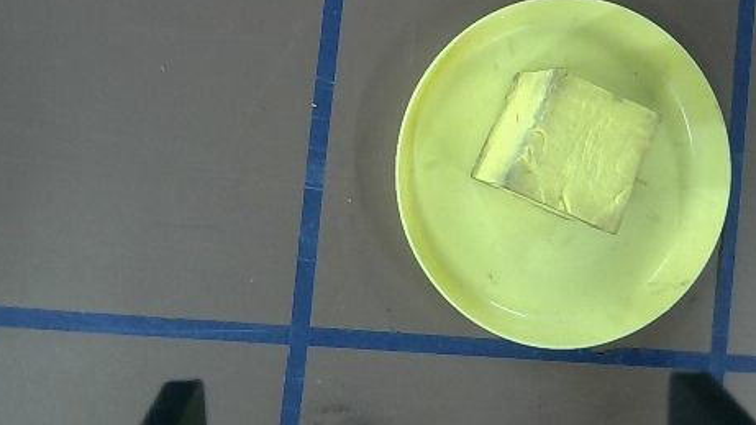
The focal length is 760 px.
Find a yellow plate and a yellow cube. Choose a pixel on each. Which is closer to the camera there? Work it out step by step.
Yellow plate: at (543, 279), depth ≈ 40.8 cm
Yellow cube: at (564, 145), depth ≈ 35.1 cm
Comparison: 35.1 < 40.8
Closer to the camera: yellow cube
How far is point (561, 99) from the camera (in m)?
0.351
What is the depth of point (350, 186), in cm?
39.7
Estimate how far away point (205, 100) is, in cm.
38.7
